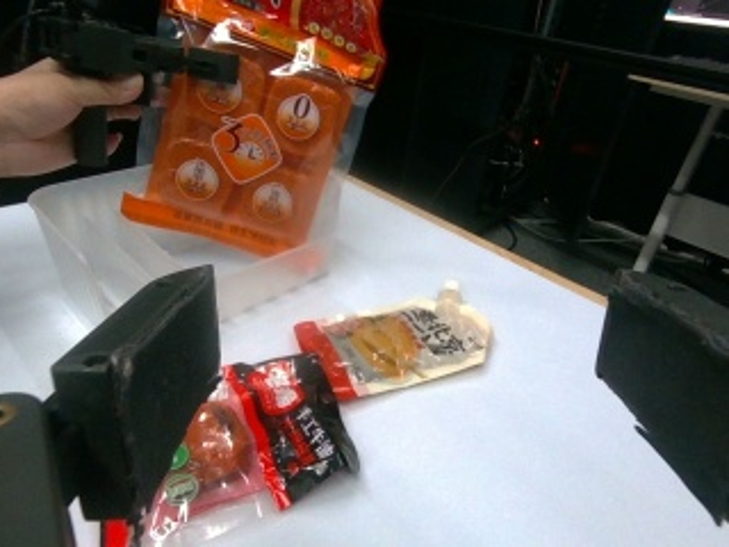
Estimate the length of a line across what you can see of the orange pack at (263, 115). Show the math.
Physical size: about 16.6 cm
Endpoints: (170, 94), (356, 136)
Apparent size = sqrt((356 - 170)^2 + (136 - 94)^2) = 191 px
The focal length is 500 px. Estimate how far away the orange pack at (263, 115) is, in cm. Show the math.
Distance from the camera = focal length * physical size / apparent size = 500 * 16.6 / 191 = 43.5 cm
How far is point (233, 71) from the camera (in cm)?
39.8
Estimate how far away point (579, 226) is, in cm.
169.6
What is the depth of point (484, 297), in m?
0.494
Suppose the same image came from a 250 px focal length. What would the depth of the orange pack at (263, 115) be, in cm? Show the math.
Distance from the camera = focal length * physical size / apparent size = 250 * 16.6 / 191 = 21.7 cm
